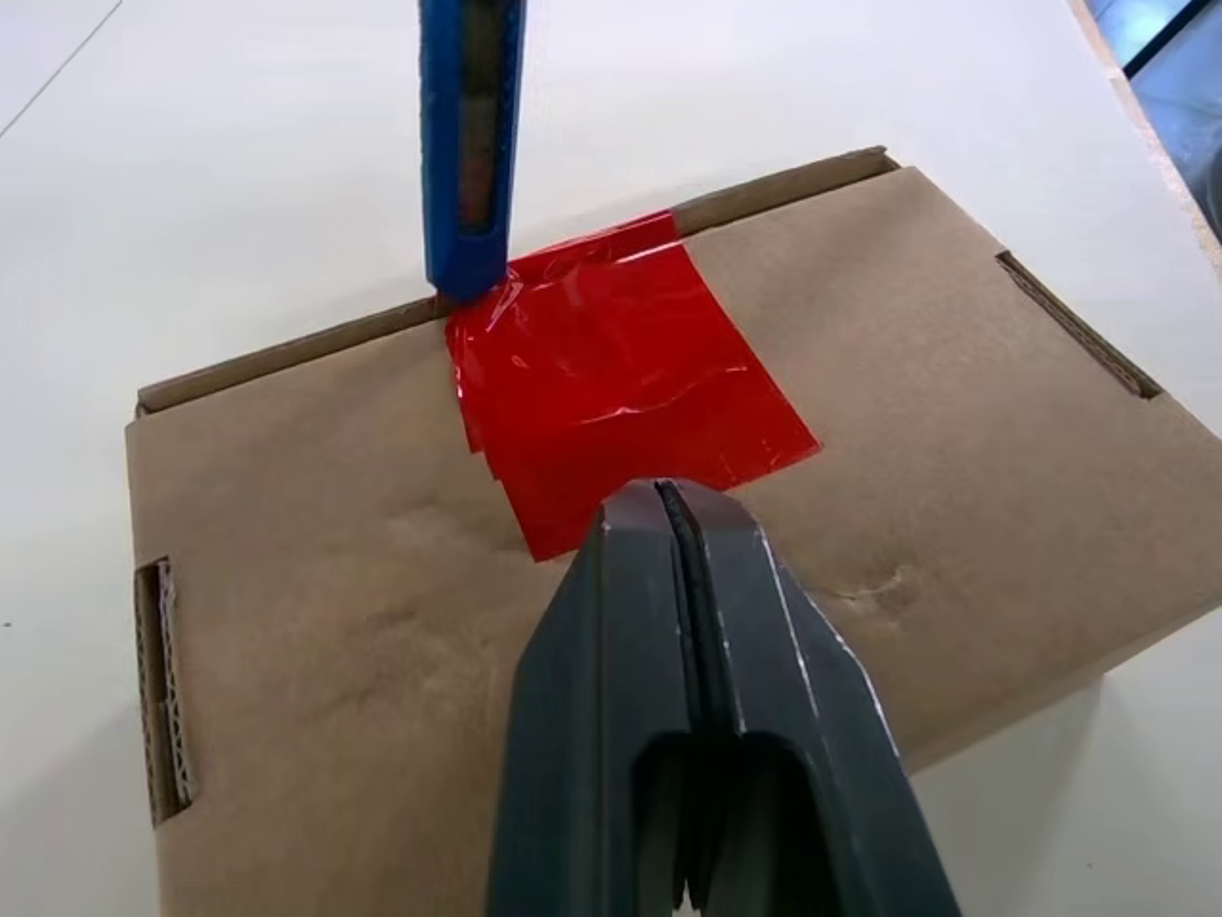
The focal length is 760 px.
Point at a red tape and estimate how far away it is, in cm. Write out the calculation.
Location: (604, 373)
Opposite edges: (468, 433), (737, 330)
Span in pixels = √((737 − 468)² + (433 − 330)²) = 288 px
Actual span ≈ 4.9 cm
Depth = focal length × actual span / span in pixels = 760 × 4.9 / 288 = 12.9 cm
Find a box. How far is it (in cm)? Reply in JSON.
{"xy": [1003, 516], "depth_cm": 10.7}
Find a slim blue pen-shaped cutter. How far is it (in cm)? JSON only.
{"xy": [468, 37], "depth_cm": 9.5}
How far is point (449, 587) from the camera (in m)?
0.103
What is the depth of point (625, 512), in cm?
8.0
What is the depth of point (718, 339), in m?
0.128
